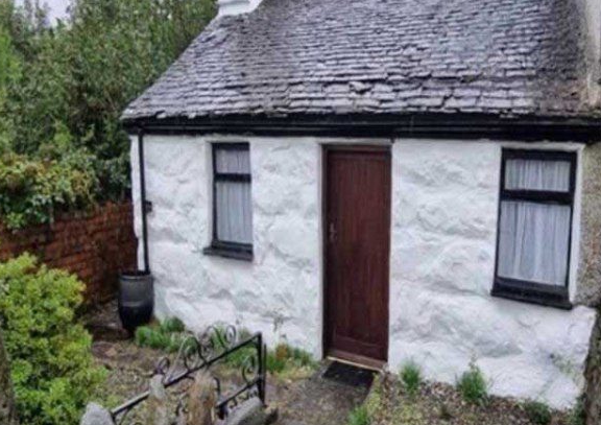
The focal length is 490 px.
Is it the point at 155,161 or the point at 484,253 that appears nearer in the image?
the point at 484,253

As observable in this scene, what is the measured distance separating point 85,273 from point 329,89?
15.6 feet

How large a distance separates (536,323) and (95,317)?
20.5 ft

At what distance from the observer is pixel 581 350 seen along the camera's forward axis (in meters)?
4.46

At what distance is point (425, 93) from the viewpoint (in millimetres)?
5169

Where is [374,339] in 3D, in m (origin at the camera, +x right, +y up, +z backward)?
(0.91, -1.56, -5.98)

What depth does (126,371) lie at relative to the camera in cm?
610

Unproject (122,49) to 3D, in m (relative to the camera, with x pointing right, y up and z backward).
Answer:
(-3.36, 3.10, -9.75)

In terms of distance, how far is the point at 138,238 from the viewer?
7.77 metres

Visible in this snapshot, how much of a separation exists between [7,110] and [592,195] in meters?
9.59

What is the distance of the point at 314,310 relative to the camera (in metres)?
6.11

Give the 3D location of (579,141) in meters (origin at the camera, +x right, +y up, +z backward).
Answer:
(2.49, 0.63, -4.24)

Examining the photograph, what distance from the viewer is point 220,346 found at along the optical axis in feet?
20.6

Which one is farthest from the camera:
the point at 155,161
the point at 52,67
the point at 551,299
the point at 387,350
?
the point at 52,67

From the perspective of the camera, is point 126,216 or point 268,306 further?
point 126,216

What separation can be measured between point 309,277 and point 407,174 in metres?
1.78

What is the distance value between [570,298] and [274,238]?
3.42m

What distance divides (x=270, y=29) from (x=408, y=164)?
398 centimetres

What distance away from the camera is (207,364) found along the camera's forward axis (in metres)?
3.75

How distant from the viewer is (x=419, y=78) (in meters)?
5.41

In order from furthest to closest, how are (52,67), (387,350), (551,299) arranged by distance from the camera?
(52,67), (387,350), (551,299)

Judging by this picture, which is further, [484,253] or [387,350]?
[387,350]

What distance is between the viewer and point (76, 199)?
7.62 metres
